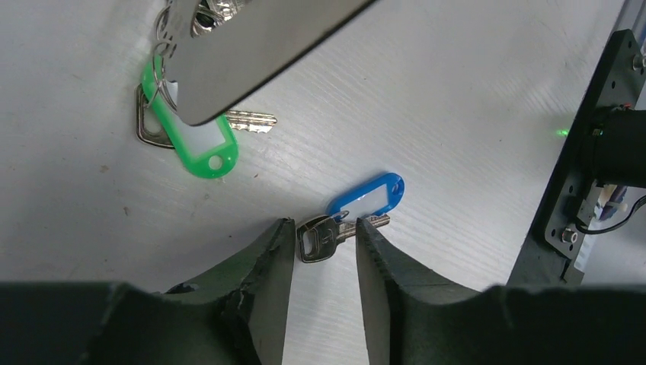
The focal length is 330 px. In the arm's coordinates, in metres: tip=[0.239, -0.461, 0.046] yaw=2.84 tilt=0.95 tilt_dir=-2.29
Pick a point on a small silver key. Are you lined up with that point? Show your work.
Small silver key: pixel (321, 232)
Going straight down, the gripper lands at: (318, 223)
Gap right in the picture ≈ 0.002 m
Gap up in the picture ≈ -0.004 m
Picture right, in the arm's axes = (cos(yaw), sin(yaw)) = (cos(2.84), sin(2.84)) = (-0.955, 0.297)
Picture up, in the arm's axes = (-sin(yaw), cos(yaw)) = (-0.297, -0.955)
Move = gap right * picture right + gap up * picture up = 0.002 * (-0.955, 0.297) + (-0.004) * (-0.297, -0.955) = (-0.001, 0.004) m
New position = tip + move = (0.239, -0.461) + (-0.001, 0.004) = (0.238, -0.457) m
Length of the move = sqrt((-0.001)^2 + 0.004^2) = 0.004 m
Lined up (within 0.02 m)? 0.004 < 0.02, so yes
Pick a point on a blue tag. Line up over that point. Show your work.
Blue tag: pixel (373, 198)
Going straight down, the gripper lands at: (318, 223)
Gap right in the picture ≈ 0.035 m
Gap up in the picture ≈ 0.011 m
Picture right, in the arm's axes = (cos(yaw), sin(yaw)) = (cos(2.84), sin(2.84)) = (-0.955, 0.297)
Picture up, in the arm's axes = (-sin(yaw), cos(yaw)) = (-0.297, -0.955)
Move = gap right * picture right + gap up * picture up = 0.035 * (-0.955, 0.297) + 0.011 * (-0.297, -0.955) = (-0.037, 0.000) m
New position = tip + move = (0.239, -0.461) + (-0.037, 0.000) = (0.202, -0.461) m
Length of the move = sqrt((-0.037)^2 + 0.000^2) = 0.037 m
Already lined up (within 0.02 m)? 0.037 >= 0.02, so no
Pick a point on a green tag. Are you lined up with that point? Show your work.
Green tag: pixel (205, 144)
Going straight down, the gripper lands at: (318, 223)
Gap right in the picture ≈ -0.051 m
Gap up in the picture ≈ 0.034 m
Picture right, in the arm's axes = (cos(yaw), sin(yaw)) = (cos(2.84), sin(2.84)) = (-0.955, 0.297)
Picture up, in the arm's axes = (-sin(yaw), cos(yaw)) = (-0.297, -0.955)
Move = gap right * picture right + gap up * picture up = -0.051 * (-0.955, 0.297) + 0.034 * (-0.297, -0.955) = (0.039, -0.048) m
New position = tip + move = (0.239, -0.461) + (0.039, -0.048) = (0.278, -0.509) m
Length of the move = sqrt(0.039^2 + (-0.048)^2) = 0.062 m
Lined up (within 0.02 m)? 0.062 >= 0.02, so no
